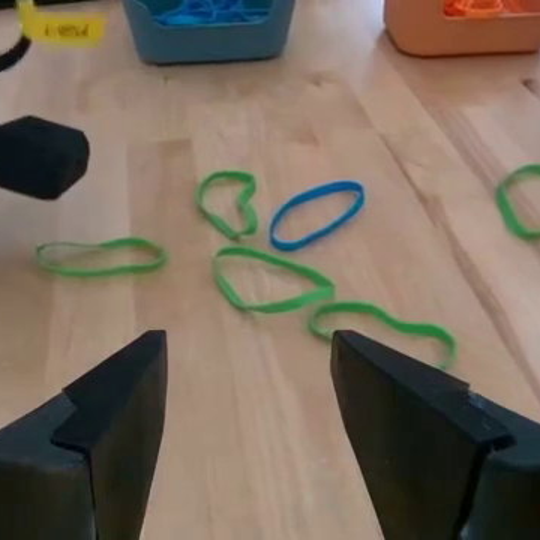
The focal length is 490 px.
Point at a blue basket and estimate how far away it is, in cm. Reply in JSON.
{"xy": [233, 42], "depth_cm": 42.0}
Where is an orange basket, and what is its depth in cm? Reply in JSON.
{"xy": [453, 27], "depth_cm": 40.3}
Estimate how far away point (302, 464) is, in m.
0.212
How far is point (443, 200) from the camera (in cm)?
31.4
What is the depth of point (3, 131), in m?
0.246
